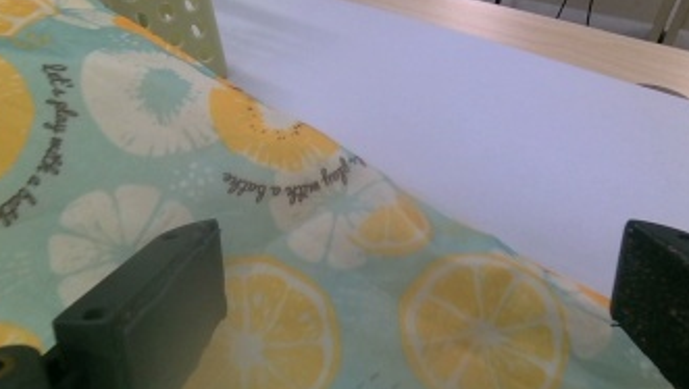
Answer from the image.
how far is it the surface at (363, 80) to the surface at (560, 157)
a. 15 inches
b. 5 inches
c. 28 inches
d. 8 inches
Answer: b
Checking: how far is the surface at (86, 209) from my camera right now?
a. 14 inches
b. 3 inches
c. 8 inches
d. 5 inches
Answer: d
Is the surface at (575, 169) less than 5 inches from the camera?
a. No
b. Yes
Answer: a
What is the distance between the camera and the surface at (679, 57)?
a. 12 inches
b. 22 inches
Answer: a
